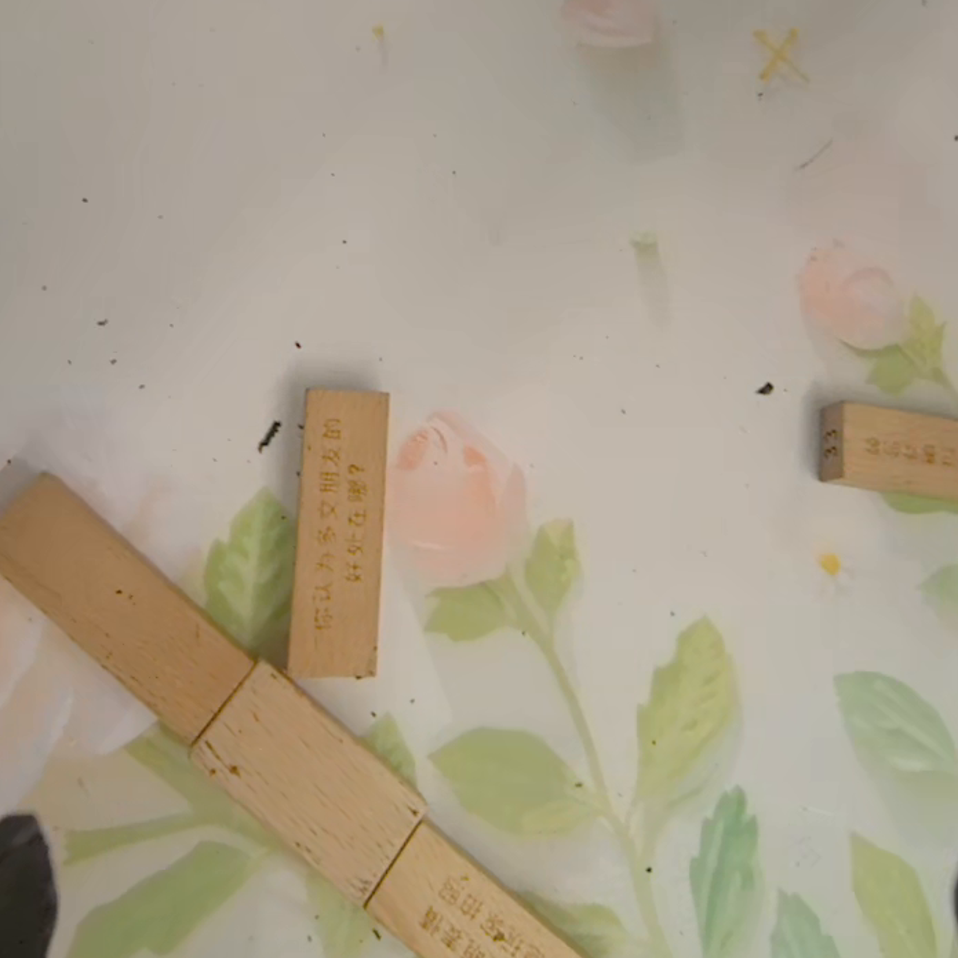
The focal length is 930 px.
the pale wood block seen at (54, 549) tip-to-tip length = 7 cm
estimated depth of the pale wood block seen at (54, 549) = 24 cm
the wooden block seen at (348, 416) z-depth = 27 cm
